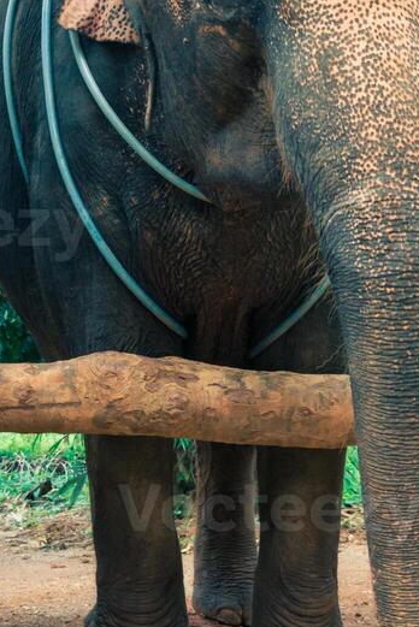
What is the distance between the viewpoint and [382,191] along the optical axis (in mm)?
2157

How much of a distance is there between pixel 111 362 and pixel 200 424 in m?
0.24

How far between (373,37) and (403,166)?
0.27 metres

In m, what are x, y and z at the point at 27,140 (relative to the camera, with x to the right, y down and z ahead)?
(-0.52, -0.50, 3.73)

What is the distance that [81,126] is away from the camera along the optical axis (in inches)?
128

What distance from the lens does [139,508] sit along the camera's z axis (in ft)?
11.1

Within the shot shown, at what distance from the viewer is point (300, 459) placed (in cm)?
344

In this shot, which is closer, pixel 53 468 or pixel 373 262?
pixel 373 262

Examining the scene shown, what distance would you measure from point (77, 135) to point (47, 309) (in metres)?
0.64

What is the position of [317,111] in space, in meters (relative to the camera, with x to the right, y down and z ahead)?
(0.19, -0.36, 2.30)

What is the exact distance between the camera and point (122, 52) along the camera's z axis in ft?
10.4

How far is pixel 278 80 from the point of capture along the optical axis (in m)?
2.43

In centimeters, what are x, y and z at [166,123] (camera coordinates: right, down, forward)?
(-10, -45, 305)

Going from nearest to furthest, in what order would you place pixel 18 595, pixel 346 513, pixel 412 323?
pixel 412 323 < pixel 18 595 < pixel 346 513

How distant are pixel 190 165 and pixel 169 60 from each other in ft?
0.93

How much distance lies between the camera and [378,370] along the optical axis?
2146mm

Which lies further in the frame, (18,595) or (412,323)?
(18,595)

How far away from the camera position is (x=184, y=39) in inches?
110

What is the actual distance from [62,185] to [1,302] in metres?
5.58

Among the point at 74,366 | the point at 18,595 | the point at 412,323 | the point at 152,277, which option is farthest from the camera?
the point at 18,595

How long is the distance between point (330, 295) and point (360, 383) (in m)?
1.28

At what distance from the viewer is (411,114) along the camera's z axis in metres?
2.18

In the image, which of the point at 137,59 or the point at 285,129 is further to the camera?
the point at 137,59
